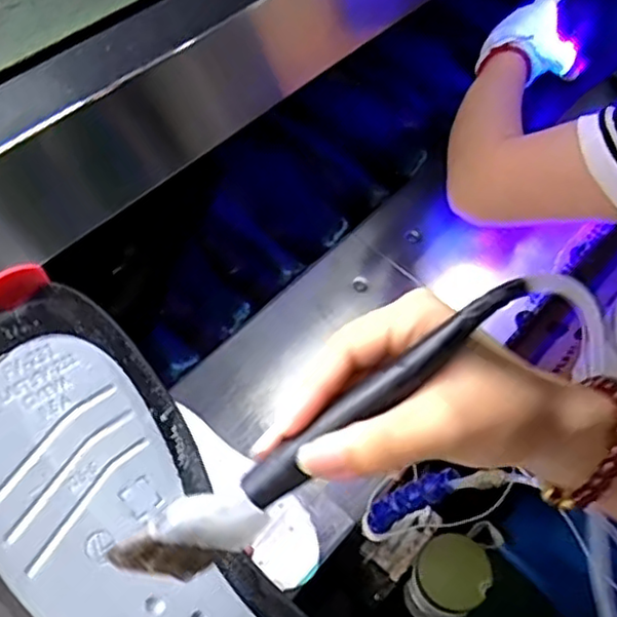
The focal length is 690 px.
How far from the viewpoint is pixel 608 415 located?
0.280 metres

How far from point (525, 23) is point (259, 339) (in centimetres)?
45.8

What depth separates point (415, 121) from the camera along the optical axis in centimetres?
104.5

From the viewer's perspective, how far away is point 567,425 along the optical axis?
26.9 centimetres

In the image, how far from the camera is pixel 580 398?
0.921ft

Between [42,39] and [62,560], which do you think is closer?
[62,560]

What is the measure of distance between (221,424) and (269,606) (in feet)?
1.412

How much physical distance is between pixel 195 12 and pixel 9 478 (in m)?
0.290

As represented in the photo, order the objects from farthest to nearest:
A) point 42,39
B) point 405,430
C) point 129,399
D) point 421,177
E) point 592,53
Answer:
point 421,177
point 592,53
point 42,39
point 129,399
point 405,430

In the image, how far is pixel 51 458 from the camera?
30.5 centimetres

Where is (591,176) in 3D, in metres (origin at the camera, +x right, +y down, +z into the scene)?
(0.243, -0.114, 0.593)

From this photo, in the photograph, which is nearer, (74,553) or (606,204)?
(74,553)

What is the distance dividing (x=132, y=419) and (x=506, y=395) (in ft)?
0.583

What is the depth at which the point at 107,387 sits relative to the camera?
1.086 ft

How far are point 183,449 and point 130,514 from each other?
39 mm

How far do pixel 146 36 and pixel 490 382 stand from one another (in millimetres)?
280

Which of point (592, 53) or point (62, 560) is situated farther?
point (592, 53)

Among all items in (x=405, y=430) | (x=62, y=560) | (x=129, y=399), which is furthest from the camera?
(x=129, y=399)

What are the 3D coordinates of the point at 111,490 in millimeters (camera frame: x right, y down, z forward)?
(-91, 83, 316)

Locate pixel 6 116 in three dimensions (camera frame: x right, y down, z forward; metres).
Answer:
(-0.153, -0.098, 0.351)

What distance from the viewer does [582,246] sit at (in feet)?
2.917

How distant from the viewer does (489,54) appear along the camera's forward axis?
0.762 metres

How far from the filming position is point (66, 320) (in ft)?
1.065
